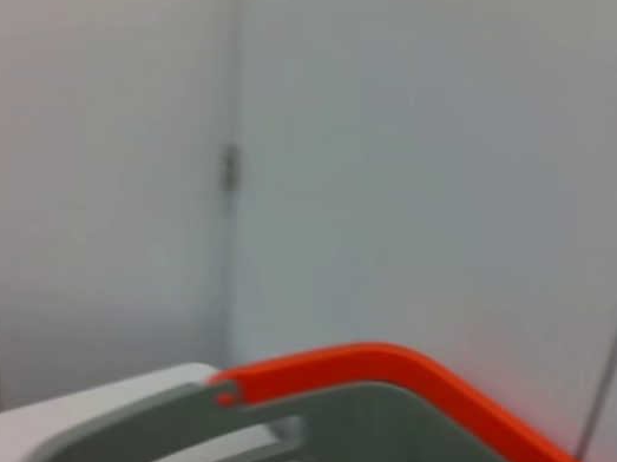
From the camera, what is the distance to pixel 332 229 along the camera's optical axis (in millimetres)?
583

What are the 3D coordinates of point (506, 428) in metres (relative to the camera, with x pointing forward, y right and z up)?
(0.403, 0.112, -0.112)

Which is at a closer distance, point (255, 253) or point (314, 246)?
point (314, 246)

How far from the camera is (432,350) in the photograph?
49.8 centimetres

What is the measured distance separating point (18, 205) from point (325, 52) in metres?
0.309

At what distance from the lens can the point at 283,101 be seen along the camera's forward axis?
1.986ft

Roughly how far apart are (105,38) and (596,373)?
0.463m

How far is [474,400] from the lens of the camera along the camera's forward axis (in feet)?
1.371

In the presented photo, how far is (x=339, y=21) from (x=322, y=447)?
0.301m

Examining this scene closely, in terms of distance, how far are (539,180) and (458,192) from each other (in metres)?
0.065

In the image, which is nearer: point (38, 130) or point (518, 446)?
point (518, 446)

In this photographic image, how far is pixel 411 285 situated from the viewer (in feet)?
1.673

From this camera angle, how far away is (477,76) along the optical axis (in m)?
0.427

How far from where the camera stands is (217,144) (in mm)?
695

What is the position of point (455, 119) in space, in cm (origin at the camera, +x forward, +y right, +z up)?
(44.7, 9.2, 6.9)

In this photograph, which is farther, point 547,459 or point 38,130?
point 38,130

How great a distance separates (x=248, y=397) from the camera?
0.401m

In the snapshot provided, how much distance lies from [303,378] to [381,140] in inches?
7.33

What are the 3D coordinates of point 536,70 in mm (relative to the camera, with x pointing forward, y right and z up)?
(390, 123, 87)

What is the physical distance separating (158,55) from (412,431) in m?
0.391

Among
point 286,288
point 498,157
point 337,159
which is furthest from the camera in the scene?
point 286,288

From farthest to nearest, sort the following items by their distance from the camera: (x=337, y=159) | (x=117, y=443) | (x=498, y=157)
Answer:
1. (x=337, y=159)
2. (x=498, y=157)
3. (x=117, y=443)

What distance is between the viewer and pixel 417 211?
491 mm
